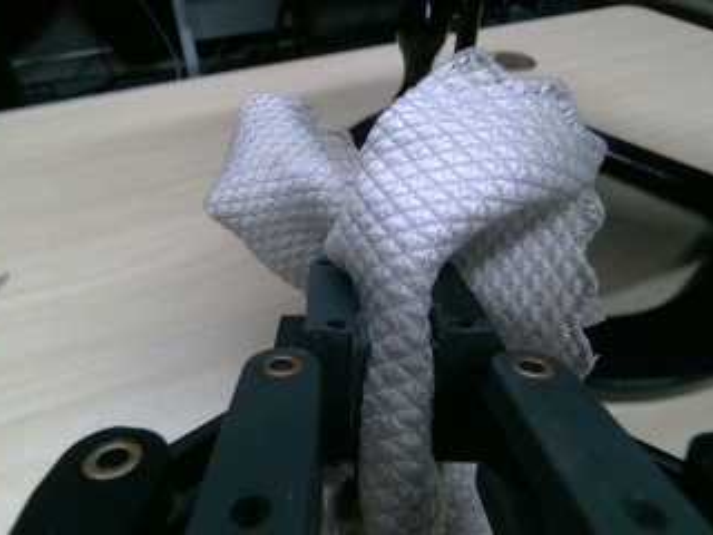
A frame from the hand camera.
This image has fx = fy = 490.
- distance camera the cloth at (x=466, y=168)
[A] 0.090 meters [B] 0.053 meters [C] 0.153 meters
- A
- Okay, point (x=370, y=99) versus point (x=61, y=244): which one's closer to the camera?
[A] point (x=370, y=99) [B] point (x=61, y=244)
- B
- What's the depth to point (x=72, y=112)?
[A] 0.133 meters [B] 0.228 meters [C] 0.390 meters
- C
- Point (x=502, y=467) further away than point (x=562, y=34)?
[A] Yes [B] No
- B
